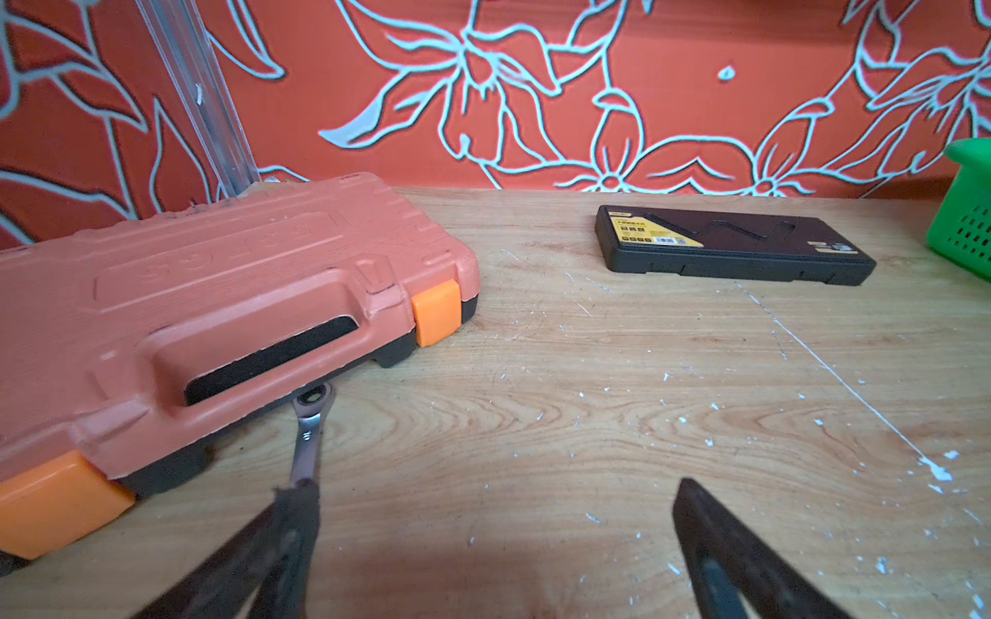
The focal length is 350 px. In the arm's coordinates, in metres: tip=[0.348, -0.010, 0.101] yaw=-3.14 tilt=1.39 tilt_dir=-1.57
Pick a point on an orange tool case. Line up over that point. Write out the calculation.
Orange tool case: pixel (170, 321)
Spot straight below the gripper: (496, 598)
Error right in the image ≈ -0.166 m
Error up in the image ≈ 0.086 m
Image right, in the arm's axes = (cos(yaw), sin(yaw)) = (cos(-3.14), sin(-3.14)) = (-1.000, -0.002)
Image up, in the arm's axes = (-sin(yaw), cos(yaw)) = (0.002, -1.000)
Move = error right × image right + error up × image up = -0.166 × (-1.000, -0.002) + 0.086 × (0.002, -1.000) = (0.166, -0.086) m
Target = tip + move = (0.348, -0.010) + (0.166, -0.086) = (0.514, -0.096) m
Length of the move = √(0.166² + (-0.086)²) = 0.187 m
Lined up before moving (within 0.02 m)? 0.187 ≥ 0.02, so no
